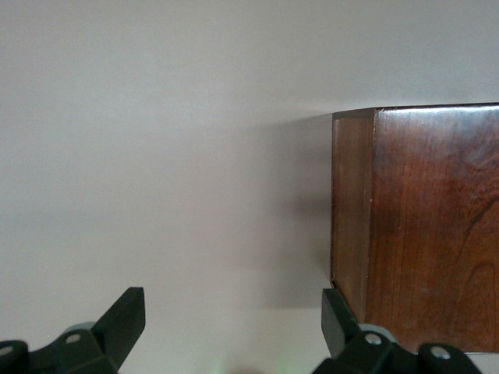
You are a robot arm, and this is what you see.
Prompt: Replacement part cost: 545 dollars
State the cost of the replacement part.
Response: 545 dollars

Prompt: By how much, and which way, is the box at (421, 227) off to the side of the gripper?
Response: right by 0.229 m

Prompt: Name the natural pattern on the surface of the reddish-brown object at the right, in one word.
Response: Grain

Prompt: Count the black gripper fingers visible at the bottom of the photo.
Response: There are two black gripper fingers.

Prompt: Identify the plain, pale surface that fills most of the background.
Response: It looks like a wall.

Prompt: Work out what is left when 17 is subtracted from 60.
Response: Subtracting 17 from 60 leaves 43.

